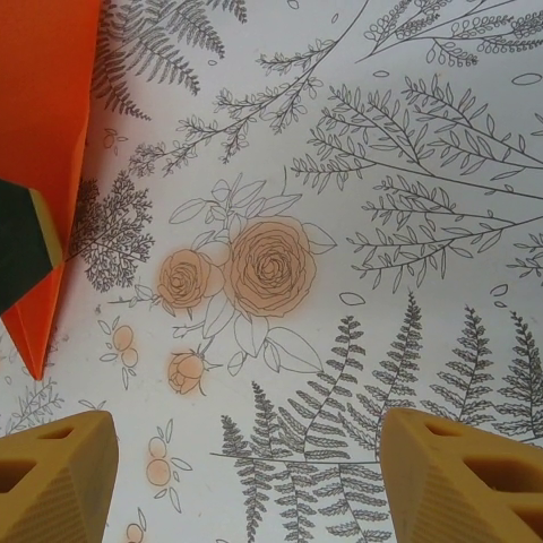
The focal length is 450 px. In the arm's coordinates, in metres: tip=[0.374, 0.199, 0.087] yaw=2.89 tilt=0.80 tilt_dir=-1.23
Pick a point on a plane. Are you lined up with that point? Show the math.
Plane: at (25, 113)
Spot straight below the gripper: (352, 400)
Gap right in the picture ≈ -0.141 m
Gap up in the picture ≈ 0.131 m
Picture right, in the arm's axes = (cos(yaw), sin(yaw)) = (cos(2.89), sin(2.89)) = (-0.969, 0.249)
Picture up, in the arm's axes = (-sin(yaw), cos(yaw)) = (-0.249, -0.969)
Move = gap right · picture right + gap up · picture up = -0.141 · (-0.969, 0.249) + 0.131 · (-0.249, -0.969) = (0.104, -0.162) m
Goal = tip + move = (0.374, 0.199) + (0.104, -0.162) = (0.478, 0.037) m
Distance to move = √(0.104² + (-0.162)²) = 0.193 m
Lined up (within 0.02 m)? 0.193 ≥ 0.02, so no
